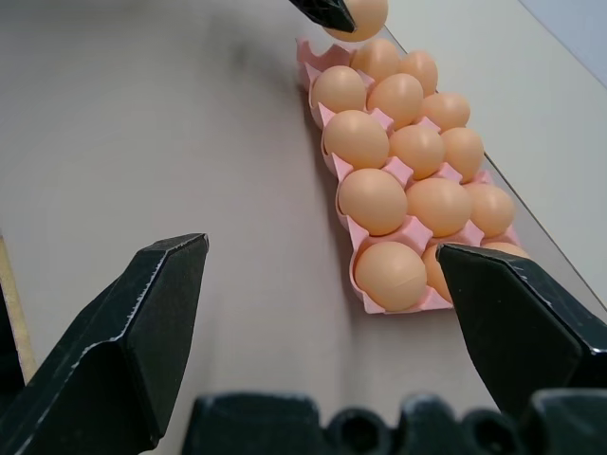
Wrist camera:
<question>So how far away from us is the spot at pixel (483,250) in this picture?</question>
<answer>About 8.8cm.</answer>
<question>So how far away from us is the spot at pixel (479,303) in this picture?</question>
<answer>About 8.3cm.</answer>
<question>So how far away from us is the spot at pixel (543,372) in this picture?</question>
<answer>About 6.4cm.</answer>
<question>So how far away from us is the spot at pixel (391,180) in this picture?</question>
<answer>About 22.7cm.</answer>
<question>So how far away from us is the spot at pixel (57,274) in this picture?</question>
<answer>About 17.8cm.</answer>
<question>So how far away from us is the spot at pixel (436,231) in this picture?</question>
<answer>About 23.8cm.</answer>
